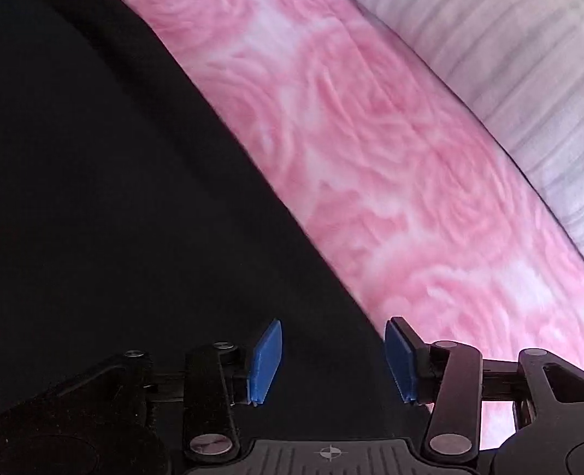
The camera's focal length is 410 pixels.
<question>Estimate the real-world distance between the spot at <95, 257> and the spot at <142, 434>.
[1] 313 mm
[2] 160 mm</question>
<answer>[2]</answer>
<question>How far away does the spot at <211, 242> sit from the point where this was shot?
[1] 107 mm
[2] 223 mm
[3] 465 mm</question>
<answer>[2]</answer>
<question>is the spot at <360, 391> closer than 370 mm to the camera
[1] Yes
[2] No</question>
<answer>[1]</answer>
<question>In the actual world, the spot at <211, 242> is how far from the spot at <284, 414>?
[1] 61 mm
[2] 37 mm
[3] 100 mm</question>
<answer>[3]</answer>
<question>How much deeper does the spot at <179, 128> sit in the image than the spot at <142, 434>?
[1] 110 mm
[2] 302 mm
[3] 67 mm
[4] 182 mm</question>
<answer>[4]</answer>
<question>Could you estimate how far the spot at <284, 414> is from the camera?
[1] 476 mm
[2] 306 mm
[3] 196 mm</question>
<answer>[3]</answer>
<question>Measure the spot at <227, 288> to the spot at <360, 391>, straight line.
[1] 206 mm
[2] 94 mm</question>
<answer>[2]</answer>
